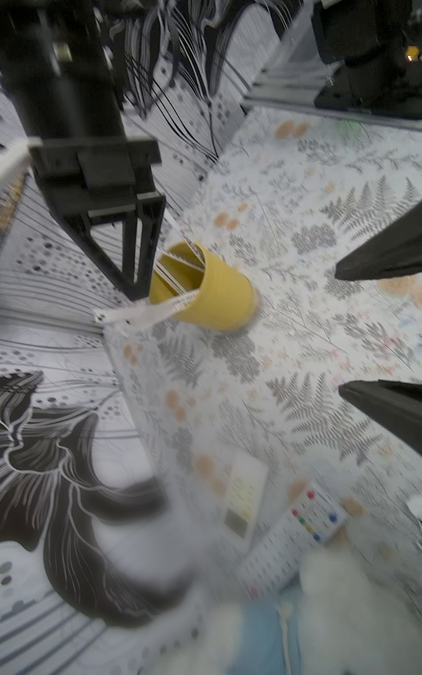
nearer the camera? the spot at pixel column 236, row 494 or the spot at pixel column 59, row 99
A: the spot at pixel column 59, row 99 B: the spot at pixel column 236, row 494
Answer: A
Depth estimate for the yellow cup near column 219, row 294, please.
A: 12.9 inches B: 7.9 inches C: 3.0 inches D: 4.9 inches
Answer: A
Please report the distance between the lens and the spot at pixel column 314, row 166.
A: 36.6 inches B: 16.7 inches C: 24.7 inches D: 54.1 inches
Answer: B
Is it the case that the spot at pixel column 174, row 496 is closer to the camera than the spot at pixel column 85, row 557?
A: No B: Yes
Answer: A
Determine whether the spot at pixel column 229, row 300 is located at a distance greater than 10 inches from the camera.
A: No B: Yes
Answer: B
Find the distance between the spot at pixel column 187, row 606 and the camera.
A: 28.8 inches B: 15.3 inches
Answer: B
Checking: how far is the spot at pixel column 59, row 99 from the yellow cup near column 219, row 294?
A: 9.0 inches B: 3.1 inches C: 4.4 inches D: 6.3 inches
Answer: A
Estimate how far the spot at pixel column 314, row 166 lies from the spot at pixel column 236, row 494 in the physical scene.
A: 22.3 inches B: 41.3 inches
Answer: A
